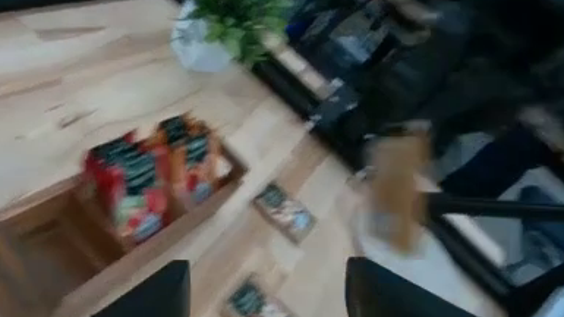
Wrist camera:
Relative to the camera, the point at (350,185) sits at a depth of 707mm.
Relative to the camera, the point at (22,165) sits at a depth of 368mm.
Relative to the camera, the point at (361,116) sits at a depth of 741mm.
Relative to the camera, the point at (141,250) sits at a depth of 328mm.
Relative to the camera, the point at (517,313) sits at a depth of 747mm.
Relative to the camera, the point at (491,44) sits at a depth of 297mm.
